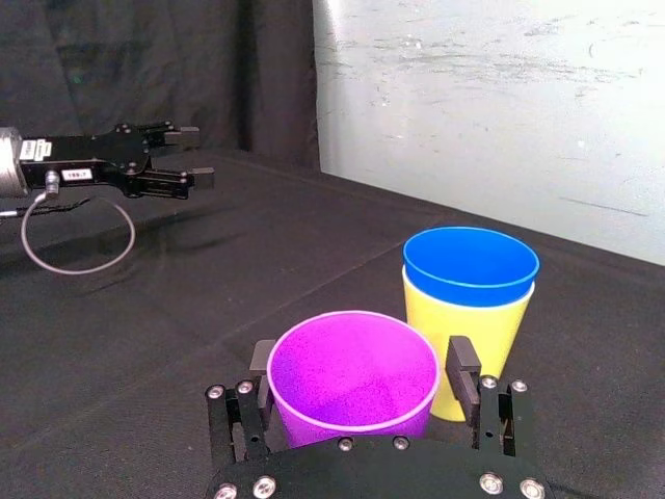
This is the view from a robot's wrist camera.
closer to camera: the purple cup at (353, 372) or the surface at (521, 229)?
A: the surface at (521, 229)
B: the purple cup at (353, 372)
B: the purple cup at (353, 372)
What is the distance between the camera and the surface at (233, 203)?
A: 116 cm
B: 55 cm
B: 55 cm
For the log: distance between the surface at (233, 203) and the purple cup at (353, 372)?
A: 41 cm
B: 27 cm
A: 41 cm
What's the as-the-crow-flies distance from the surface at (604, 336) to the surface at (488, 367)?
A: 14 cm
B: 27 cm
A: 14 cm
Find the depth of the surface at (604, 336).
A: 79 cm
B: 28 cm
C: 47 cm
B: 28 cm
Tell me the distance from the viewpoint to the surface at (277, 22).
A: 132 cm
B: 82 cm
B: 82 cm
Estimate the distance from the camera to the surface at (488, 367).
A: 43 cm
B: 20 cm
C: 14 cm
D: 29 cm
B: 20 cm
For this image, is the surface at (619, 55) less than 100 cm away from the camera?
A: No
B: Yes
B: Yes
